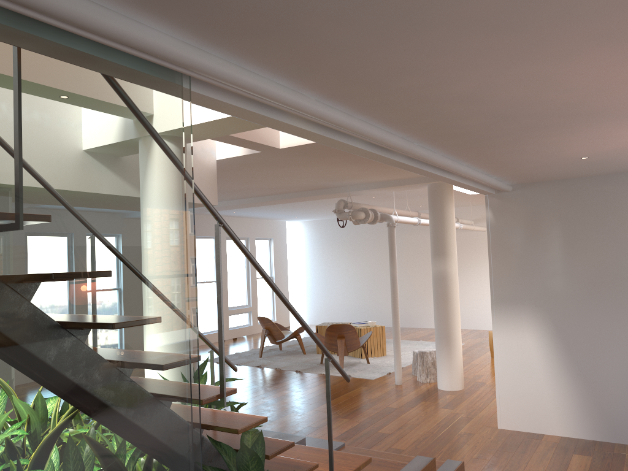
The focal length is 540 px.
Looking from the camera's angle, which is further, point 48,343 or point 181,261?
point 181,261

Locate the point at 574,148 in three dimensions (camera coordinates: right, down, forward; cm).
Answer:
(169, -56, 351)

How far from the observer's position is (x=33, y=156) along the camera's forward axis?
127 centimetres

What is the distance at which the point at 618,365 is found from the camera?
474 centimetres

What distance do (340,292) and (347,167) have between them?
8476 mm

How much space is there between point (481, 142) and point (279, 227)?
1124cm

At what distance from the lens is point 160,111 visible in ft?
5.29

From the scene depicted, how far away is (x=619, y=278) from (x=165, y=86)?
4.47 metres

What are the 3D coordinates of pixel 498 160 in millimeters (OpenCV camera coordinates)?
(1306, -533, 3855)

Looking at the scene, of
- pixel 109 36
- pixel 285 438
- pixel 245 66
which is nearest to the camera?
pixel 109 36

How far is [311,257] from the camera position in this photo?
14.6 m

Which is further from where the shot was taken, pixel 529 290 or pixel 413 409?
pixel 413 409

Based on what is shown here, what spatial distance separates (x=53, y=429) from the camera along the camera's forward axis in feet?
4.17

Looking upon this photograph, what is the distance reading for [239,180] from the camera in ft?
21.7

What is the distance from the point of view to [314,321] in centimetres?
1455

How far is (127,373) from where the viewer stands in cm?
146

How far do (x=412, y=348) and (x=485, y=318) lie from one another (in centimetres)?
296

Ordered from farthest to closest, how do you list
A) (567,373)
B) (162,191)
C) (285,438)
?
(567,373), (285,438), (162,191)

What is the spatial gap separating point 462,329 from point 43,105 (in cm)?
1205

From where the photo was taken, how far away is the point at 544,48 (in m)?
1.78

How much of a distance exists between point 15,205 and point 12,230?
2.3 inches

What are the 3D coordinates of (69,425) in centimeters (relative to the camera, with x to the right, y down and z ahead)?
(-59, 46, 131)
